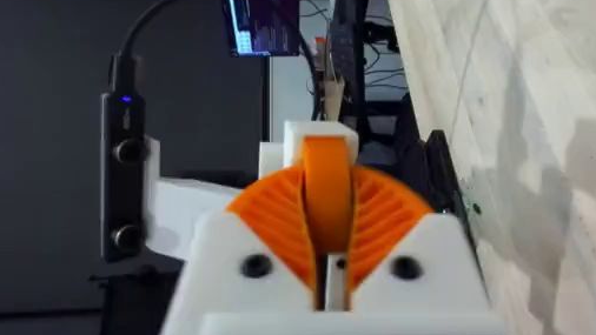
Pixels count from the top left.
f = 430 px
<question>Give the depth of pixel (x=110, y=6) relative to the camera. (in m) Number only.</question>
<answer>3.37</answer>
<question>Given pixel (x=112, y=132) and pixel (x=54, y=240), return the one closer to the camera.</question>
<answer>pixel (x=112, y=132)</answer>
<question>Find out if pixel (x=353, y=55) is farther than 2 meters from the camera
True or false?</question>
<answer>False.</answer>
<question>Of the two, pixel (x=80, y=161) and pixel (x=242, y=9), which one is farther back?</question>
<answer>pixel (x=80, y=161)</answer>
<question>Guess how far pixel (x=33, y=175) is from the lens. (in m) Number only.</question>
<answer>2.63</answer>
